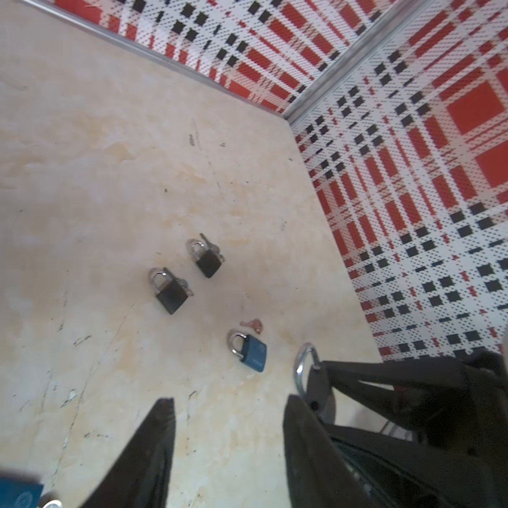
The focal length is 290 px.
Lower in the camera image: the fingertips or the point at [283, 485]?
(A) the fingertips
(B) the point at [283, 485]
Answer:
(B)
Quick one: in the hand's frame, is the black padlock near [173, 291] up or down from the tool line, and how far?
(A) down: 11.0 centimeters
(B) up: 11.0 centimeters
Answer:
(A)
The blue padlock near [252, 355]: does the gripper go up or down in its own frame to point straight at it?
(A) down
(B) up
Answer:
(A)
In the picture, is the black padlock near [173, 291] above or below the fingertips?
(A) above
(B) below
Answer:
(A)
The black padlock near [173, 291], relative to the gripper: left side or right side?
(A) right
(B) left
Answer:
(B)
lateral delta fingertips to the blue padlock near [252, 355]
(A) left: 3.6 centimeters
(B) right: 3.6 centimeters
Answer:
(B)
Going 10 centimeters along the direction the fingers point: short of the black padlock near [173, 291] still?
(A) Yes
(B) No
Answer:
(A)
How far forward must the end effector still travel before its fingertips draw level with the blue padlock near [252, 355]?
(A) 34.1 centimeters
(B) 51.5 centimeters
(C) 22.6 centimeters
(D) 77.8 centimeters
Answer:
(C)
